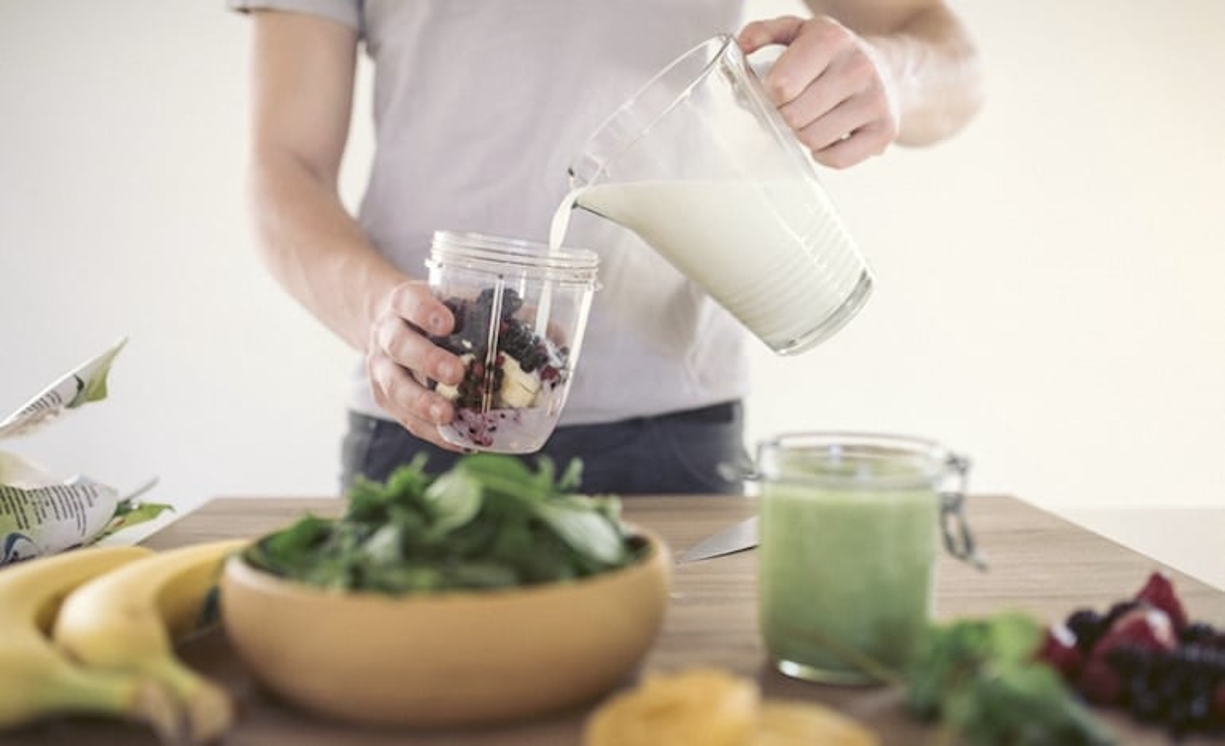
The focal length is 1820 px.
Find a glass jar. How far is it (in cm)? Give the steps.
Location: (853, 551)
Edges: (821, 678), (882, 436)
Apparent size = sqrt((882 - 821)^2 + (678 - 436)^2) = 250 px
True size ≈ 13.2 cm
Distance from the camera = focal length * true size / apparent size = 1820 * 13.2 / 250 = 96.1 cm
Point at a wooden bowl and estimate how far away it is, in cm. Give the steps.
Location: (444, 644)
Edges: (237, 651), (657, 632)
Apparent size = sqrt((657 - 237)^2 + (651 - 632)^2) = 420 px
True size ≈ 20.5 cm
Distance from the camera = focal length * true size / apparent size = 1820 * 20.5 / 420 = 88.8 cm
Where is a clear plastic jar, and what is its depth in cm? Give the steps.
Location: (509, 334)
Edges: (506, 452), (513, 239)
Apparent size = sqrt((513 - 506)^2 + (452 - 239)^2) = 213 px
True size ≈ 14.7 cm
Distance from the camera = focal length * true size / apparent size = 1820 * 14.7 / 213 = 125.6 cm
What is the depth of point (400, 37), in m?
1.648
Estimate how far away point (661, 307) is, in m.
1.619
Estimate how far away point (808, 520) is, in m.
0.965
